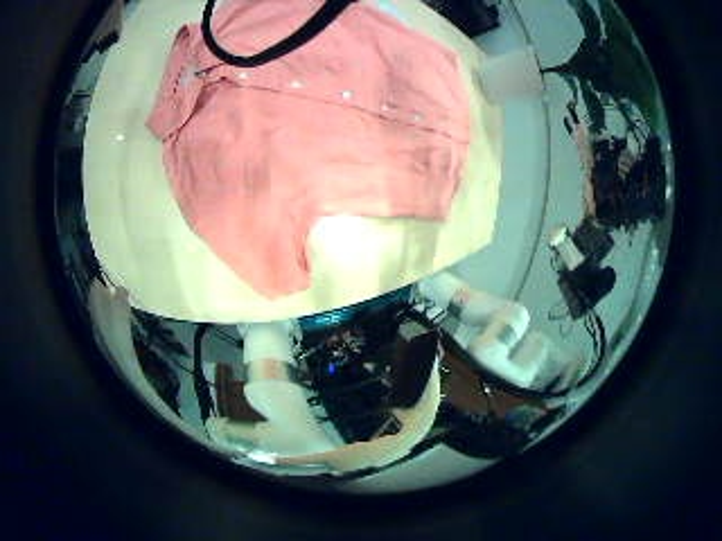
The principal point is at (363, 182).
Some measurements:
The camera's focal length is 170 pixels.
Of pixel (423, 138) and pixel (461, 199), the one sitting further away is pixel (461, 199).
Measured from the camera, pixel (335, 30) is 230 millimeters away.
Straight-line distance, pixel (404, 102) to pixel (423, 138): 83 millimeters.
